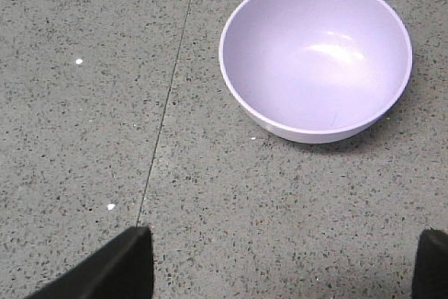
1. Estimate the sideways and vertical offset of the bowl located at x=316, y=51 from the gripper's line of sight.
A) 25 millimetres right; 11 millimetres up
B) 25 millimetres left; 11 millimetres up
A
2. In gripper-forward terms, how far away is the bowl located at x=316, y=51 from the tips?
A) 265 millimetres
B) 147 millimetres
A
